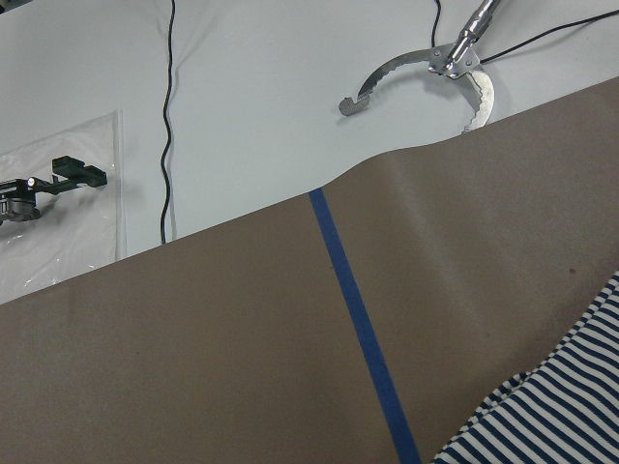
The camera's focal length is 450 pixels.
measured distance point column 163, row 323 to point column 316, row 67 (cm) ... 36.8
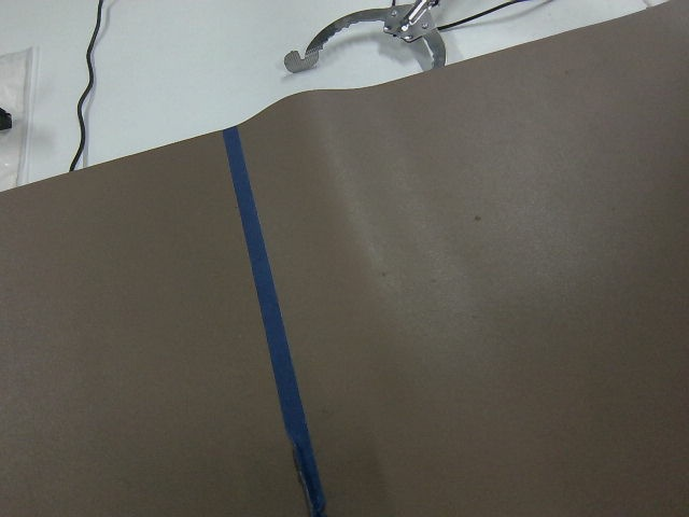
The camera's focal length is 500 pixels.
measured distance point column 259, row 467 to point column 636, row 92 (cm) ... 30.2
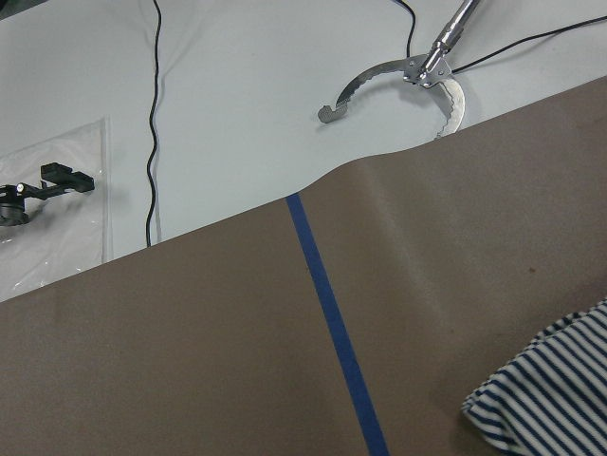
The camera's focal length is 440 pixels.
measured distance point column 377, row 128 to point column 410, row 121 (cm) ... 3.5
